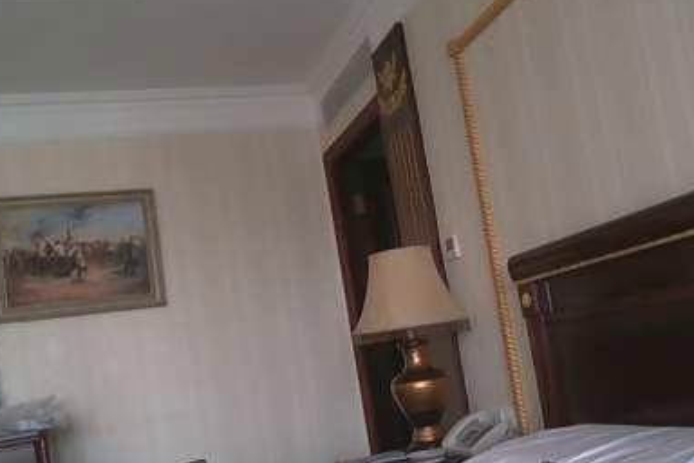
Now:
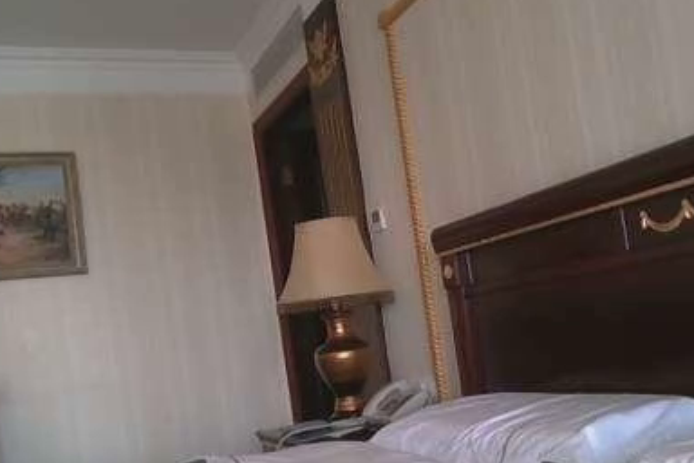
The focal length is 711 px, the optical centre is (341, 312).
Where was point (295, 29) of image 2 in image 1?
[364, 60]
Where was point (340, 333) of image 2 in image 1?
[416, 363]
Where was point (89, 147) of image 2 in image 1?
[166, 183]
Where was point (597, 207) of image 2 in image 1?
[683, 233]
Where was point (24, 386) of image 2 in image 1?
[108, 416]
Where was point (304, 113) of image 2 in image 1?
[375, 142]
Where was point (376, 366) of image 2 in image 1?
[454, 396]
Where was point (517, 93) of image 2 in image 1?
[594, 118]
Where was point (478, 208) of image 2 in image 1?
[555, 235]
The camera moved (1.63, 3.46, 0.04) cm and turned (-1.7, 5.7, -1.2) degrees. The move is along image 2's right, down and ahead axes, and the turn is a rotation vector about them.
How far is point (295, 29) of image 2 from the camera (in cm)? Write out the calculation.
In image 1: (364, 60)
Lens distortion: small
With the camera's turn undone = (364, 60) rotated by (1.7, -5.7, 1.2) degrees = (299, 35)
Parallax in y = 35 − 29 = 6 px, too small to triangulate
Estimated depth ≈ 323.2 cm
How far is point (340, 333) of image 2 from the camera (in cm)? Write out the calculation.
In image 1: (416, 363)
Lens distortion: small
With the camera's turn undone = (416, 363) rotated by (1.7, -5.7, 1.2) degrees = (344, 342)
Parallax in y = 342 − 333 = 9 px, too small to triangulate
Estimated depth ≈ 259.2 cm
